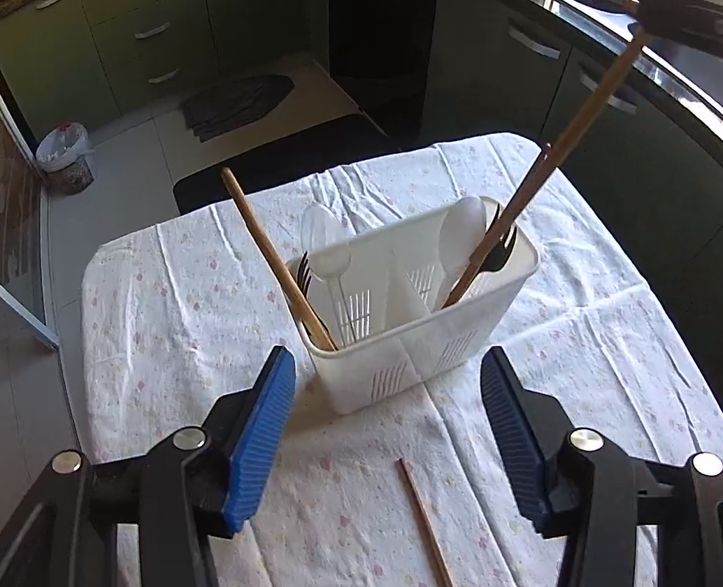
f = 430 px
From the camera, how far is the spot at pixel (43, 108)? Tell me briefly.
The estimated depth of the spot at pixel (43, 108) from the camera is 1271 millimetres.
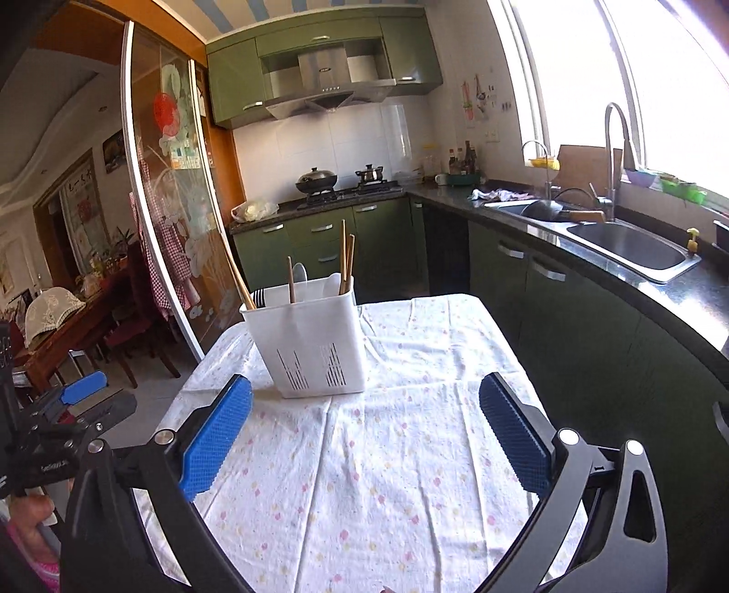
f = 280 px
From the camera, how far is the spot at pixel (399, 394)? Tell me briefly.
The estimated depth of the spot at pixel (399, 394) from the camera is 372 millimetres.
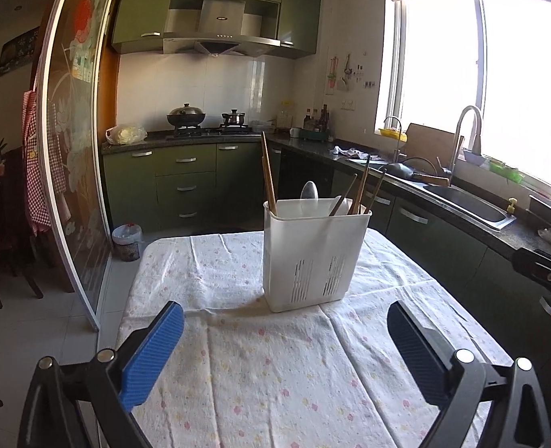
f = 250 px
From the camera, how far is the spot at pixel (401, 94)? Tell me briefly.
The estimated depth of the spot at pixel (401, 94) from the camera is 1427 millimetres.
